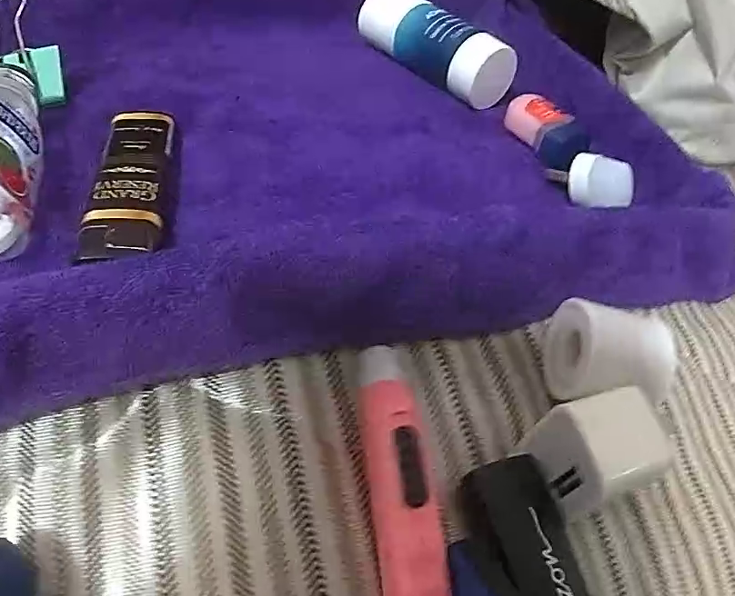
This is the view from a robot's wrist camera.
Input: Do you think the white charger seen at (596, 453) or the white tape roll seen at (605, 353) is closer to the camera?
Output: white charger
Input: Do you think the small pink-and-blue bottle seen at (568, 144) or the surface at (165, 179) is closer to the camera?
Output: surface at (165, 179)
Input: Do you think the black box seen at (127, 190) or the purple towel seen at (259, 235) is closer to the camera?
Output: purple towel
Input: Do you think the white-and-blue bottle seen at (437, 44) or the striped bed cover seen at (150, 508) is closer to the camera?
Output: striped bed cover
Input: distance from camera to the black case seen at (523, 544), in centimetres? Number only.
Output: 11.4
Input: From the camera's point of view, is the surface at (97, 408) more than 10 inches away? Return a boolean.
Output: False
